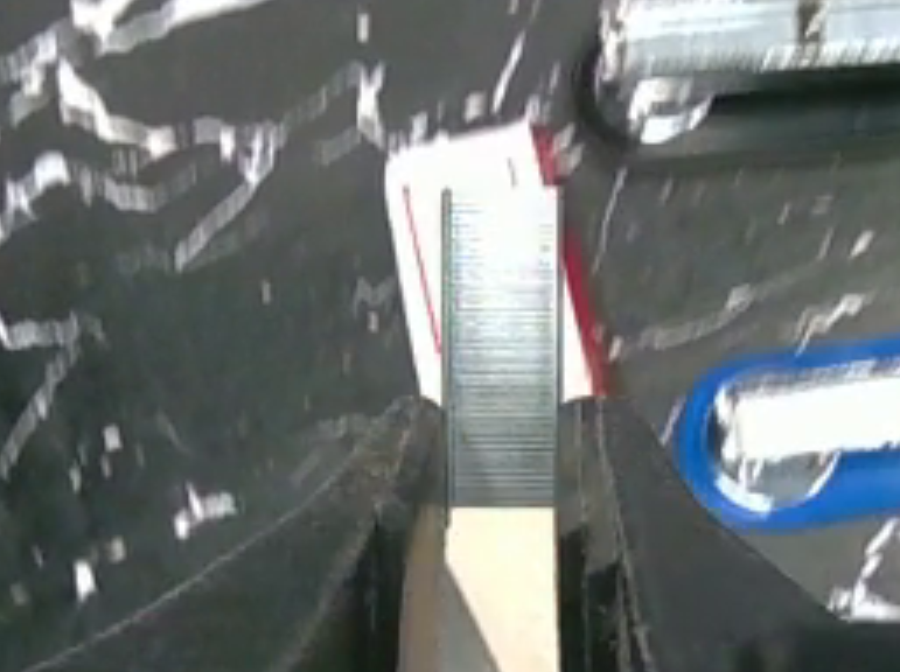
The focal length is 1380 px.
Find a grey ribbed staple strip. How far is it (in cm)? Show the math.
Location: (499, 274)
Endpoints: (502, 190), (502, 505)
Apparent span = 505 − 190 = 315 px
True span ≈ 3.5 cm
Depth = focal length × true span / apparent span = 1380 × 3.5 / 315 = 15.3 cm
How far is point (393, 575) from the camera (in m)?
0.094
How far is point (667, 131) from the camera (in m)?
0.321
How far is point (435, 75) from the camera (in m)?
0.340
